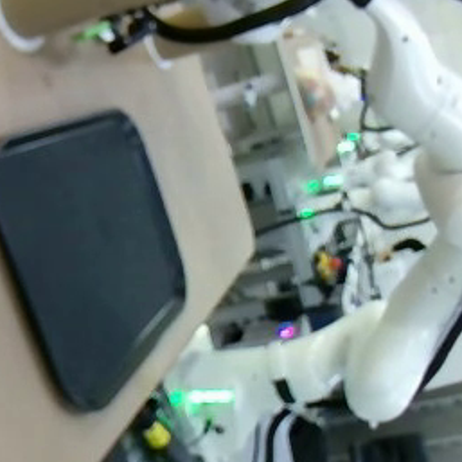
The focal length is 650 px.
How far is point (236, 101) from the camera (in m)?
2.55
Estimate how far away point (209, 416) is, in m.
1.07
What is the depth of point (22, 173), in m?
0.57
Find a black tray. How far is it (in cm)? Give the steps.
Location: (74, 196)
Edge pixels: (50, 128), (132, 373)
Size in pixels = √((132 - 50)² + (373 - 128)²) = 258 px
Actual size ≈ 26.0 cm
Distance from the camera = focal length · actual size / size in pixels = 650 · 26.0 / 258 = 65.5 cm
